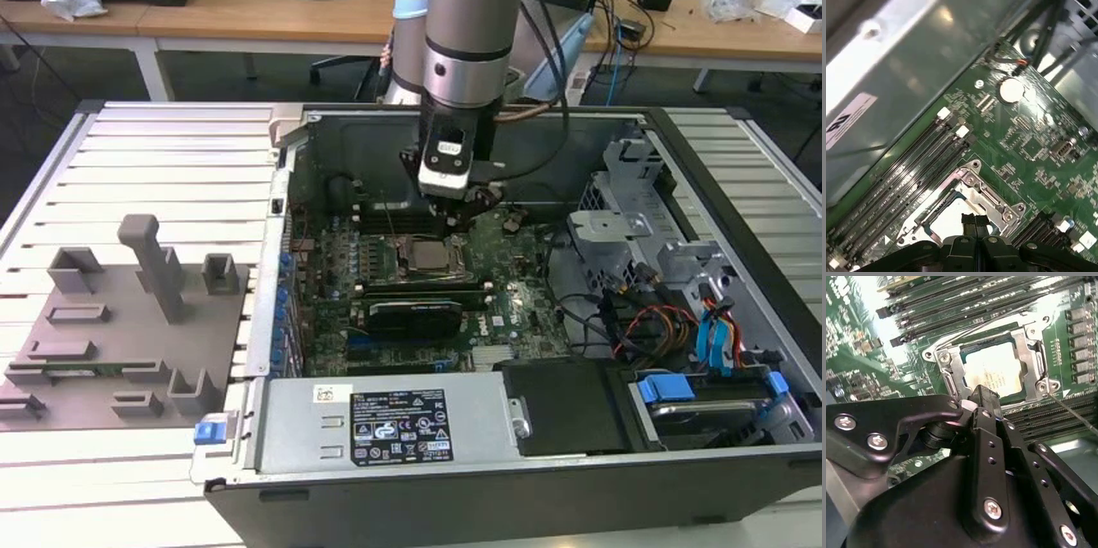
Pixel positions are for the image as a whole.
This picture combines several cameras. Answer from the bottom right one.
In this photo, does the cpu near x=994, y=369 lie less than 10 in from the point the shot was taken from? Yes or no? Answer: yes
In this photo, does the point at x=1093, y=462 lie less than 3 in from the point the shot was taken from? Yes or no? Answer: no
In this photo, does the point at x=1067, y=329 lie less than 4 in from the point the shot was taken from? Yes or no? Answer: no
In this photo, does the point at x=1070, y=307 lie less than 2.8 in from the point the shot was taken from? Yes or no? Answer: no
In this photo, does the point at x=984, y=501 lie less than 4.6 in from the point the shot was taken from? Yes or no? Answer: yes
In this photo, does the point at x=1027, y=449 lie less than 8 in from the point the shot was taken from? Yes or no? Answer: yes
